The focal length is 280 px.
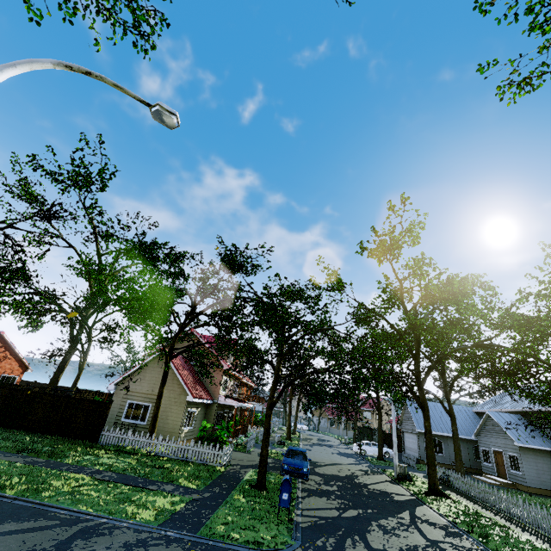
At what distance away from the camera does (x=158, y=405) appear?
60.3ft

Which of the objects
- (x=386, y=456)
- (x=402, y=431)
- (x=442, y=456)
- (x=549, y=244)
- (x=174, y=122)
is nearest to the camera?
(x=174, y=122)

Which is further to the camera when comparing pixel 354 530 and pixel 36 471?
pixel 36 471

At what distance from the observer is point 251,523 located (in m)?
9.30

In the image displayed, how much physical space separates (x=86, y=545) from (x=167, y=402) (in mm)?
14949

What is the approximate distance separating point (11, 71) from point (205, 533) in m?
11.6

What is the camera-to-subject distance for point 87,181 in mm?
25922

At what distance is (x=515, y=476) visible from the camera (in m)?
23.2

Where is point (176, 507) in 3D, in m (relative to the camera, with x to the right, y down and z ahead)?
(-3.42, 8.04, 9.55)

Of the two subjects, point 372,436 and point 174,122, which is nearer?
point 174,122

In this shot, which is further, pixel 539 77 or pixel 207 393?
pixel 207 393

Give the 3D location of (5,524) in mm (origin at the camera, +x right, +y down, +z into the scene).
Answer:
(-7053, 6513, 7199)

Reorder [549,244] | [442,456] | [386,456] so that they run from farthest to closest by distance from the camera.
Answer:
[386,456]
[442,456]
[549,244]

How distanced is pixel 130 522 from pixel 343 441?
49105mm

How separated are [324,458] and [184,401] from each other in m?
14.8

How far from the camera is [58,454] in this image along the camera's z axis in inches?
539

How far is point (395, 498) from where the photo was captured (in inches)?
604

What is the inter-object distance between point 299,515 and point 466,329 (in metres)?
21.4

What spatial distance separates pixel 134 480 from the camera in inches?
458

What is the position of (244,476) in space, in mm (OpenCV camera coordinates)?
(-1661, 10928, 14977)

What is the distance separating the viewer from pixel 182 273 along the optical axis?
25641 mm

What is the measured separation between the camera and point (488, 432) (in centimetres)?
2689

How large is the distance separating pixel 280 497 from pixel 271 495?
2.75m
